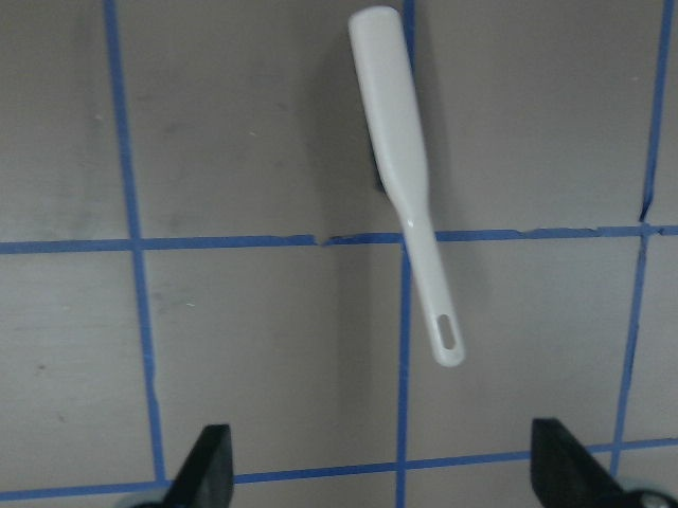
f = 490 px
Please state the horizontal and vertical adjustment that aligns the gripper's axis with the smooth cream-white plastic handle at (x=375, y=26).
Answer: 11 millimetres to the right; 203 millimetres up
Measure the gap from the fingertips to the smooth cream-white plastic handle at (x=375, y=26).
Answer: about 300 millimetres
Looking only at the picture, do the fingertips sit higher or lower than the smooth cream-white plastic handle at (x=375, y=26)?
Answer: lower
